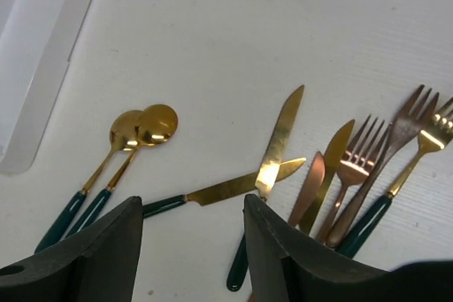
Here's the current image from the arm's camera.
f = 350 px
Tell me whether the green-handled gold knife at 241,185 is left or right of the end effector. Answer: Should be right.
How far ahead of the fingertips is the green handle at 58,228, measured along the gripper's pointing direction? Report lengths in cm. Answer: 9.1cm ahead.
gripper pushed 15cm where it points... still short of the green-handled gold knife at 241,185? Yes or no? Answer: No.
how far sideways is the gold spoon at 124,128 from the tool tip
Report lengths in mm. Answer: Approximately 76mm left.
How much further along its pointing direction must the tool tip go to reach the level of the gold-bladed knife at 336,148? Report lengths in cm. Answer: I'd say 12.4cm.
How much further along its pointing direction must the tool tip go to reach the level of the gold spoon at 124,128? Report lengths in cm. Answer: It's 17.1cm.
